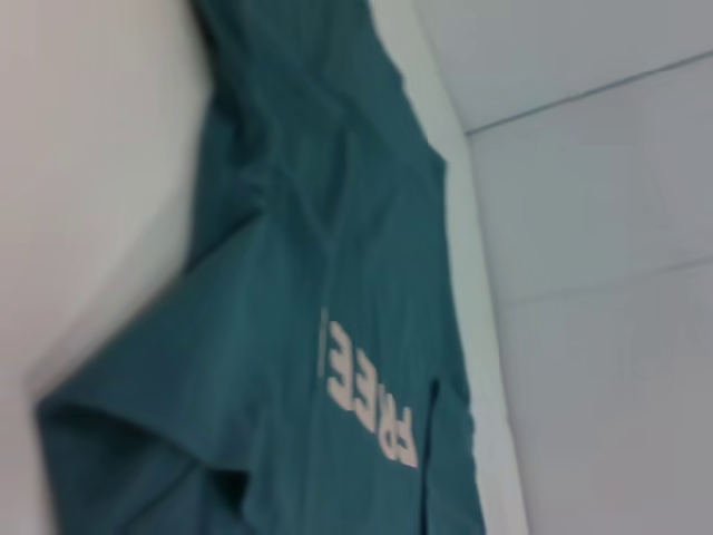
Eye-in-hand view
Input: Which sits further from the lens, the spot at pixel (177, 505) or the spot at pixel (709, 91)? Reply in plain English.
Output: That would be the spot at pixel (709, 91).
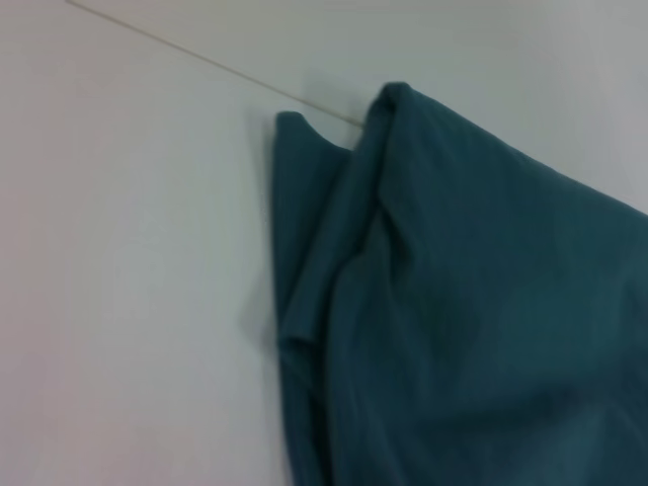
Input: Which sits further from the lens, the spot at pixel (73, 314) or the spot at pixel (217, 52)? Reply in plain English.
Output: That would be the spot at pixel (217, 52).
